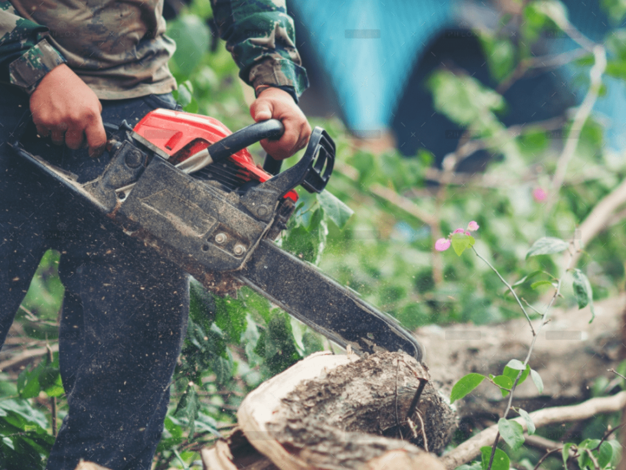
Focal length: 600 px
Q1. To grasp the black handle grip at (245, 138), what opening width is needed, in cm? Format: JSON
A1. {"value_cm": 3.1}

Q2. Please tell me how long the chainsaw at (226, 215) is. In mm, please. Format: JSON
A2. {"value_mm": 833}

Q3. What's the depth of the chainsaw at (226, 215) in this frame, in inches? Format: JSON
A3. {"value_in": 42.5}

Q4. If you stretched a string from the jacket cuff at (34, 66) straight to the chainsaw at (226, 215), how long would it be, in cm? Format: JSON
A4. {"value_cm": 41.2}

